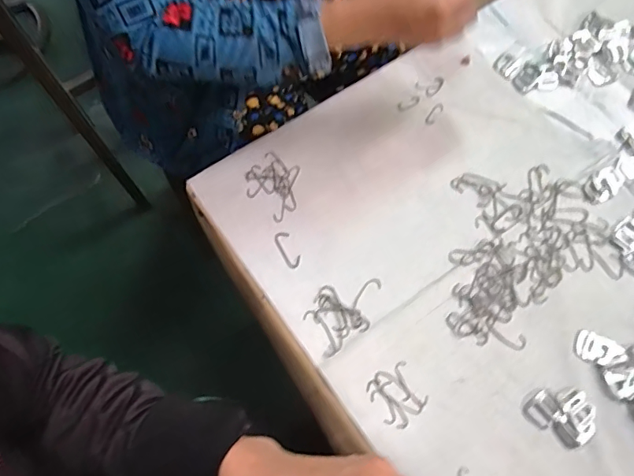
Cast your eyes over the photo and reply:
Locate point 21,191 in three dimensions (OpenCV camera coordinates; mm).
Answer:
(-945, -150, 1517)

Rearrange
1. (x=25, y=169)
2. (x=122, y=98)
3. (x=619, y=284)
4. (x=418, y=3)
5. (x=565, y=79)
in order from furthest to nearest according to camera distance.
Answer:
(x=25, y=169)
(x=122, y=98)
(x=565, y=79)
(x=619, y=284)
(x=418, y=3)

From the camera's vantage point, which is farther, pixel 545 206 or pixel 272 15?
pixel 545 206

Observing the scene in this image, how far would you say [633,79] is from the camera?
1.907ft

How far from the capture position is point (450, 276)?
47.9 centimetres

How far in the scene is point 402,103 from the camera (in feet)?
1.877

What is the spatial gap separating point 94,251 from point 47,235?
0.610 feet

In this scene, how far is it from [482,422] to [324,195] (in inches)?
10.88

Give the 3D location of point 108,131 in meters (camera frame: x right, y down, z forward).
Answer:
(-0.688, -0.352, 1.560)

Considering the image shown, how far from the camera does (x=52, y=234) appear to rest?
4.824 ft

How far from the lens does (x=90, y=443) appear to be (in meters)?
0.318

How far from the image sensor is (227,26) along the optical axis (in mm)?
432

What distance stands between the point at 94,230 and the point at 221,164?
106.4cm

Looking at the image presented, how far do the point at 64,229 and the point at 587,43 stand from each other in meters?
1.445

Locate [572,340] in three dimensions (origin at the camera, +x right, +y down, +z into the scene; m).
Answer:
(0.248, 0.099, 0.453)

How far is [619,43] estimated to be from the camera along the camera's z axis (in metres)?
0.603

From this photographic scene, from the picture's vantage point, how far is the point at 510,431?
0.424m

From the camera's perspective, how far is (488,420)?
1.406 feet

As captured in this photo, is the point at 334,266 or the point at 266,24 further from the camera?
the point at 334,266

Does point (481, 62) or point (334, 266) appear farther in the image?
point (481, 62)

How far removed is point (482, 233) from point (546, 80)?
0.234 m

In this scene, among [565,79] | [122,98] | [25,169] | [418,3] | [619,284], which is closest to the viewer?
[418,3]

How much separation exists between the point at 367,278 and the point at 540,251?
185 millimetres
